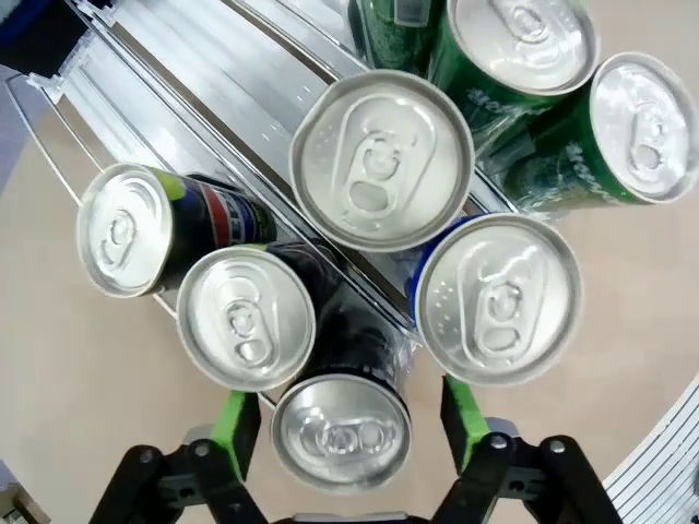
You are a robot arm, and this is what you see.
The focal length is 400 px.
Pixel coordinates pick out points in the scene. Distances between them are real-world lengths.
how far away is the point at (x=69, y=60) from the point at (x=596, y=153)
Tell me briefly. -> Somewhere around 389 millimeters.
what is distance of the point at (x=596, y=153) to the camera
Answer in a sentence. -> I'd estimate 101 millimeters.
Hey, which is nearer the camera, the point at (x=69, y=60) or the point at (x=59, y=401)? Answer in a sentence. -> I'd say the point at (x=69, y=60).
